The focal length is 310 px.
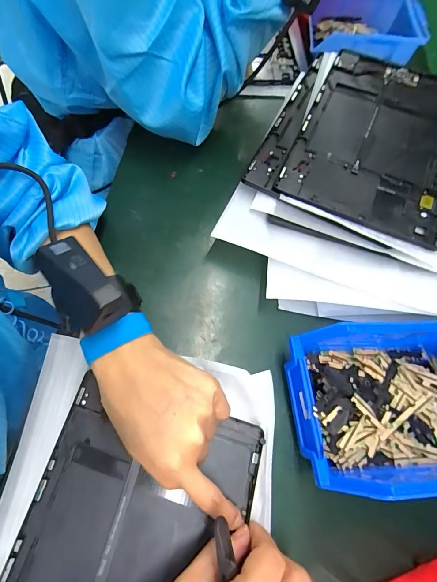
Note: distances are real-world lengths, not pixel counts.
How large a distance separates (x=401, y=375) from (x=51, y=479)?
0.286 metres

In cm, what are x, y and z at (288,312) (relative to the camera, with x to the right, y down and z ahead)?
(6.1, 2.1, 31.5)

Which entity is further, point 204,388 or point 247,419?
point 247,419

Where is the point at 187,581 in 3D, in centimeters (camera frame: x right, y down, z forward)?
(-2.2, 17.6, 19.4)

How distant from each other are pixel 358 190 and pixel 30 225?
306 millimetres

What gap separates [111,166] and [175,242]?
27.0 centimetres

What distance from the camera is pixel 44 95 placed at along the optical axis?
1.247 feet

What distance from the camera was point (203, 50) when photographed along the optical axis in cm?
29.7

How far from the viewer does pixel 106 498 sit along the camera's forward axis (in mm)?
229

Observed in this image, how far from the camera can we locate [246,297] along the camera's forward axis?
12.39 inches

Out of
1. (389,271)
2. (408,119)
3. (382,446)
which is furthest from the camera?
(408,119)

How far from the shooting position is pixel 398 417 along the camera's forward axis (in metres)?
0.267

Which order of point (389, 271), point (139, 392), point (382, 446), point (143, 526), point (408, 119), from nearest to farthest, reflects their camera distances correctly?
point (139, 392)
point (143, 526)
point (382, 446)
point (389, 271)
point (408, 119)

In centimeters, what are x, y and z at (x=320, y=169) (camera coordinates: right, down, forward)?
(9.7, -12.4, 33.7)

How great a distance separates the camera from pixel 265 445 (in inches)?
10.22

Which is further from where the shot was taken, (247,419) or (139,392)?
(247,419)

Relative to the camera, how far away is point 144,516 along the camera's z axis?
231 millimetres

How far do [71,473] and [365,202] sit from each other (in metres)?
0.351

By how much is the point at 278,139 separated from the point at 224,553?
1.184ft

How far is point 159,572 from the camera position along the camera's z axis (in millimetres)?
225

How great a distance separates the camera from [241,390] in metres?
0.273

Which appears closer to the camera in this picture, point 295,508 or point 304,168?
point 295,508

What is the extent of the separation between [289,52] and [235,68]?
0.214 m
